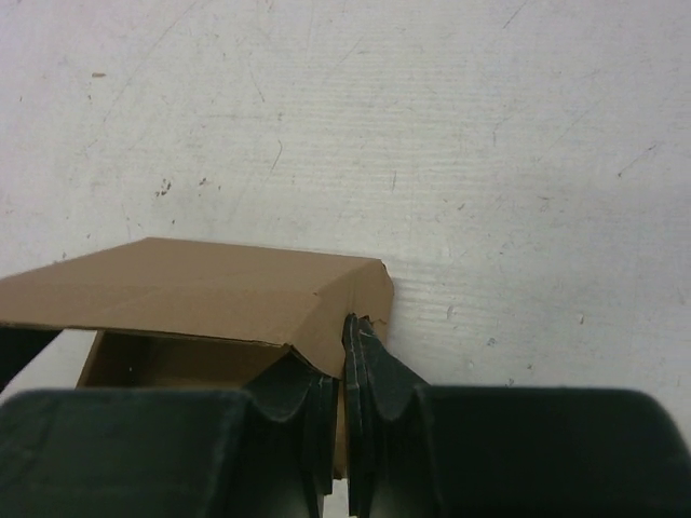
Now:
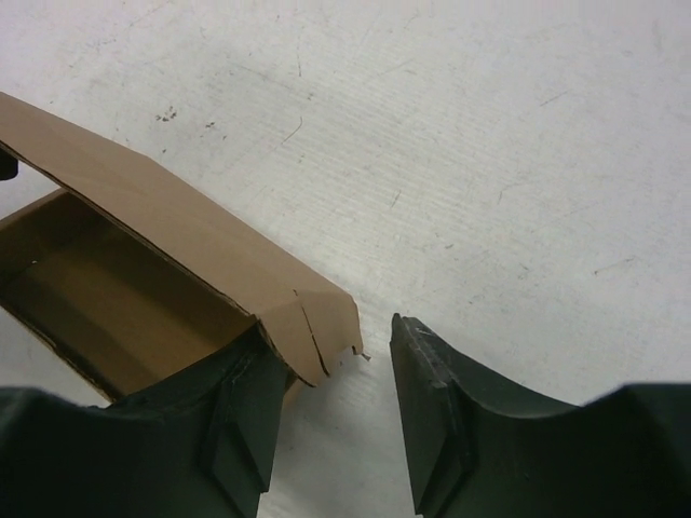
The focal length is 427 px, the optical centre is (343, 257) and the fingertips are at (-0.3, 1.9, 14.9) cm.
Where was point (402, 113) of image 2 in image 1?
[370, 96]
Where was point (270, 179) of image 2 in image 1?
[273, 209]
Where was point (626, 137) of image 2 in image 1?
[605, 21]
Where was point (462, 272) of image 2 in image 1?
[483, 227]
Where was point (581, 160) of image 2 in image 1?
[565, 66]
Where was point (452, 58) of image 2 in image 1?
[398, 20]
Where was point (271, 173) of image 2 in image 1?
[272, 203]
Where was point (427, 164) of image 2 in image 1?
[411, 135]
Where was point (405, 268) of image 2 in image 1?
[426, 243]
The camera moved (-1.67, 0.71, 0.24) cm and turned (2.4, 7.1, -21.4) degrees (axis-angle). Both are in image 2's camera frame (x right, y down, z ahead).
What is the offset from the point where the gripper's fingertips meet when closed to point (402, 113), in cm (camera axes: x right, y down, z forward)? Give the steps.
In image 1: (370, 96)
Lens distortion: small
Without the rotation = (370, 96) rotated by (-2.4, -7.1, 21.4) degrees = (371, 128)
Parallax in x = 371 − 402 = -31 px
Pixels from centre = 371 − 343 = 28 px
Depth = (focal length × move right − pixels from centre × move ahead) / parallax = (427 × (-1.67) − 28 × 0.24) / (-31) = (-713.09 − 6.72) / (-31) = -719.81 / (-31) = 23.2 cm
Right of the camera = (x − centre x) × depth / focal length = (402 − 343) × 23.2 / 427 = 3.2 cm
Down from the camera = (y − centre y) × depth / focal length = (113 − 257) × 23.2 / 427 = -7.8 cm
Offset = (right, down, depth) − fingertips = (3.2, -7.8, 23.2) − (-0.3, 1.9, 14.9) = (3.5, -9.7, 8.3) cm
Between the fingers? no
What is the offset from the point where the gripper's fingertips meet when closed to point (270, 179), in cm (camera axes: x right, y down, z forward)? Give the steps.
In image 1: (273, 209)
Lens distortion: small
Without the rotation = (273, 209) rotated by (-2.4, -7.1, 21.4) degrees = (239, 193)
Parallax in x = 239 − 270 = -31 px
Pixels from centre = 239 − 343 = -104 px
Depth = (focal length × move right − pixels from centre × move ahead) / parallax = (427 × (-1.67) − (-104) × 0.24) / (-31) = (-713.09 − (-24.96)) / (-31) = -688.13 / (-31) = 22.2 cm
Right of the camera = (x − centre x) × depth / focal length = (270 − 343) × 22.2 / 427 = -3.8 cm
Down from the camera = (y − centre y) × depth / focal length = (179 − 257) × 22.2 / 427 = -4.1 cm
Offset = (right, down, depth) − fingertips = (-3.8, -4.1, 22.2) − (-0.3, 1.9, 14.9) = (-3.5, -6.0, 7.3) cm
Between the fingers? no
